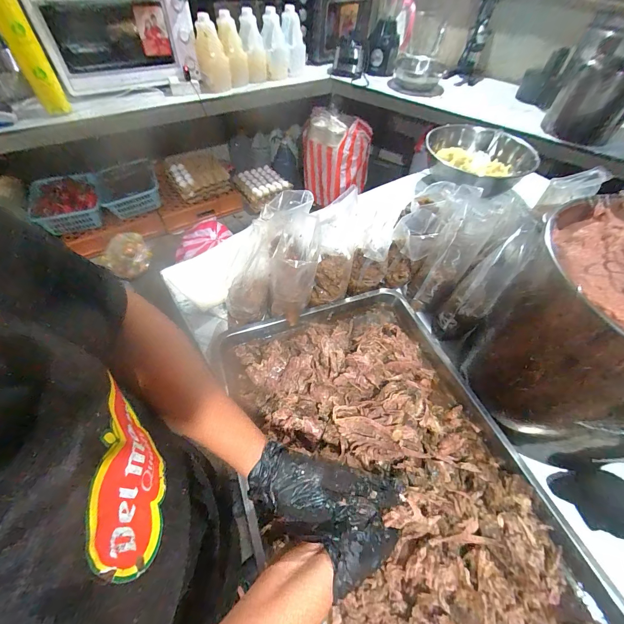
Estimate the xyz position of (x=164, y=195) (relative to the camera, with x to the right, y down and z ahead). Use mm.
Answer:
(-908, -719, 1867)

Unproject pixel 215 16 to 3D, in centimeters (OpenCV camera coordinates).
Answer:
(-40.7, -125.2, 128.4)

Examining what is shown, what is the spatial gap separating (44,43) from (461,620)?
187.2 cm

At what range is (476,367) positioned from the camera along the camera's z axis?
0.508 m

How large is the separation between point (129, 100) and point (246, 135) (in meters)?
0.836

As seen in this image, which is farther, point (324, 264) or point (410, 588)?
point (324, 264)

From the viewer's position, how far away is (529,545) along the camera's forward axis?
15.19 inches

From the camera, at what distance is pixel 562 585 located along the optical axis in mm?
373

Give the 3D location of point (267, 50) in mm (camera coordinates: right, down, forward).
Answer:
(-219, -1282, 1483)

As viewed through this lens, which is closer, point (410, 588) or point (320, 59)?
point (410, 588)

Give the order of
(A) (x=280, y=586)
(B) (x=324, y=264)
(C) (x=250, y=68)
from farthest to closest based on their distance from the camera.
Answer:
(C) (x=250, y=68), (B) (x=324, y=264), (A) (x=280, y=586)

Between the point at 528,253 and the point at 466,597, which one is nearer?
the point at 466,597

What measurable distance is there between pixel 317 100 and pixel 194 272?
145.3 centimetres

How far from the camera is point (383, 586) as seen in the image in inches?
13.81

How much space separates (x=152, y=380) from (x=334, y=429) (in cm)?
28.0

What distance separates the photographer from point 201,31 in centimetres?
125.1

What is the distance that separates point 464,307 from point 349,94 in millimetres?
1740

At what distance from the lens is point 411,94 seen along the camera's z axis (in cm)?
160.3

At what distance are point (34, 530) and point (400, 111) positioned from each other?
2092 mm

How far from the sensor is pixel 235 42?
1314mm

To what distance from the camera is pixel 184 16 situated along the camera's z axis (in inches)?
48.60

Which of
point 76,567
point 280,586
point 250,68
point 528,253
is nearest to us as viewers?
point 76,567

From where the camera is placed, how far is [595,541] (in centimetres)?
42.8
